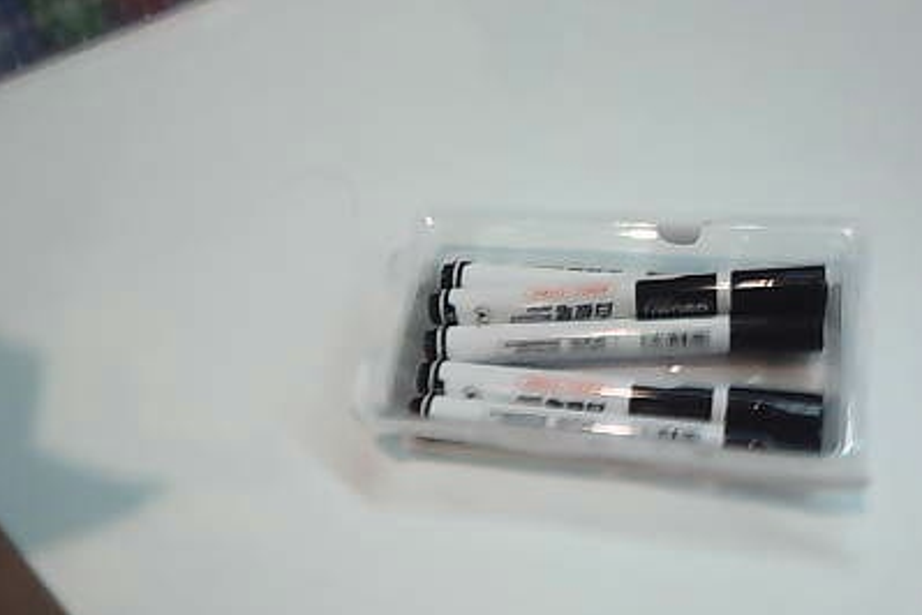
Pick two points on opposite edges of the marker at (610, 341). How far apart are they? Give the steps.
Actual size ≈ 14.1 cm
Opposite edges: (426, 348), (821, 335)
Size in the image = √((821 − 426)² + (348 − 335)²) = 395 px
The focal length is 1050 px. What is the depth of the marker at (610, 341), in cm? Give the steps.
Depth = focal length × actual size ÷ size in the image = 1050 × 14.1 ÷ 395 = 37.5 cm
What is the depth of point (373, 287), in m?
0.443
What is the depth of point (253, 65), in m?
0.526
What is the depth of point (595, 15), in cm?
49.2
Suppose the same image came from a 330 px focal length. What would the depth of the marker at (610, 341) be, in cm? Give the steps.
Depth = focal length × actual size ÷ size in the image = 330 × 14.1 ÷ 395 = 11.8 cm
